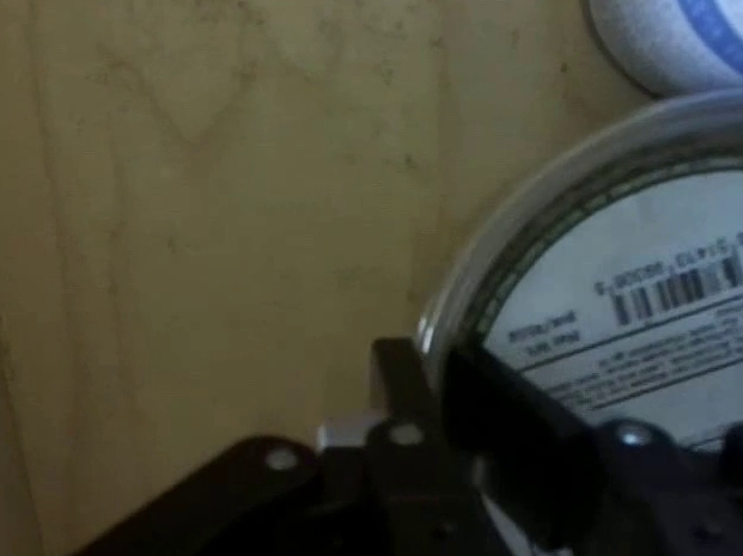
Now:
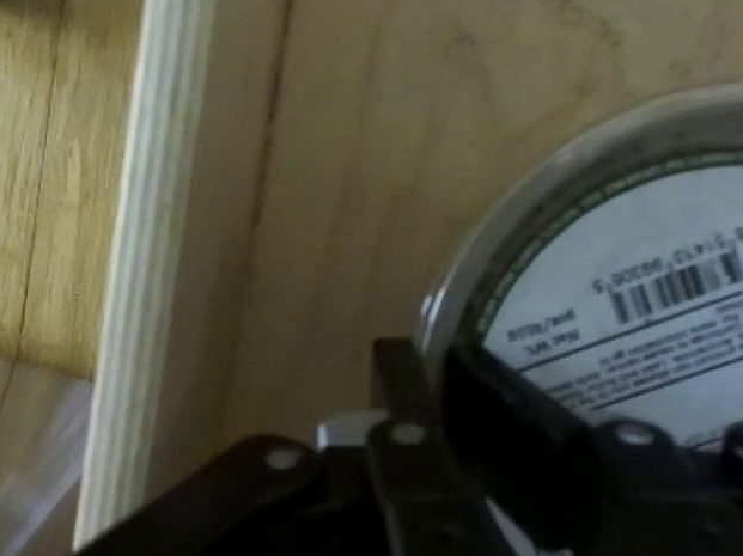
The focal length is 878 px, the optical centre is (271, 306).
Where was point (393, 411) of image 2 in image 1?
on the gripper
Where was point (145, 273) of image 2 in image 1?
out of view
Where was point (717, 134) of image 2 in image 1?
moved
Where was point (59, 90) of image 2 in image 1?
out of view
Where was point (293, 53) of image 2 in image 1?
out of view
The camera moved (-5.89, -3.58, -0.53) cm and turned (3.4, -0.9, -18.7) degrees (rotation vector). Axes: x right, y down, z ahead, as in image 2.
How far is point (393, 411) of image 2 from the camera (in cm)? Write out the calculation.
Same point in image 1: it moves with the camera, so can't triangulate
Estimated depth ≈ 13.9 cm
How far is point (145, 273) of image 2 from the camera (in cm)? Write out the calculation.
Same point in image 1: out of view, so can't triangulate
Estimated depth ≈ 15.8 cm
